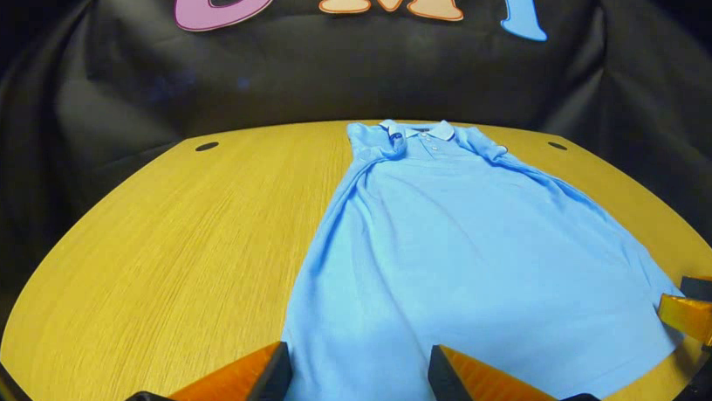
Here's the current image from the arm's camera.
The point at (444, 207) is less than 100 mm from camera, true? No
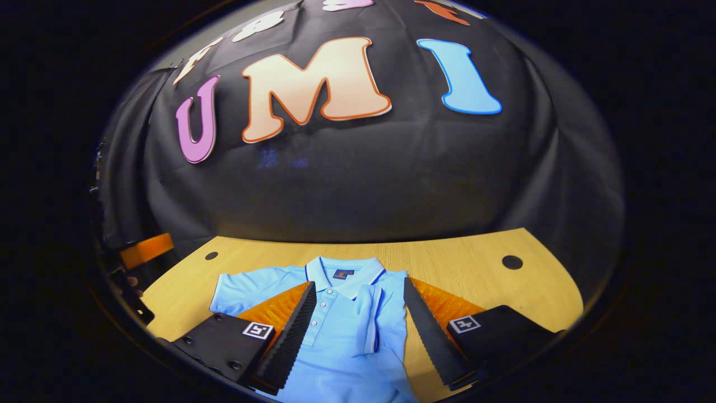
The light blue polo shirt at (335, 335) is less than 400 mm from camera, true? Yes
